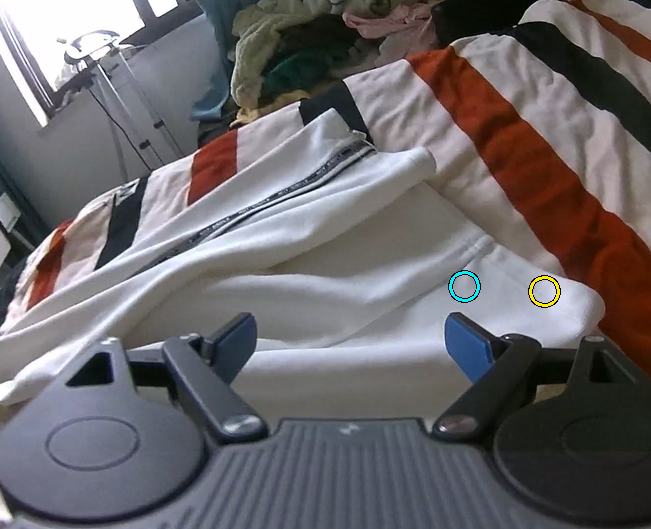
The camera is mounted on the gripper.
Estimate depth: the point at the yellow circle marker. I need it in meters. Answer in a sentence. The point at the yellow circle marker has a depth from the camera of 0.243 meters.
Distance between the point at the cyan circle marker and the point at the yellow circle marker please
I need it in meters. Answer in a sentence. The distance of the point at the cyan circle marker from the point at the yellow circle marker is about 0.067 meters.
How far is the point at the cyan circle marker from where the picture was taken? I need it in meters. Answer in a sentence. The camera is separated from the point at the cyan circle marker by 0.287 meters.
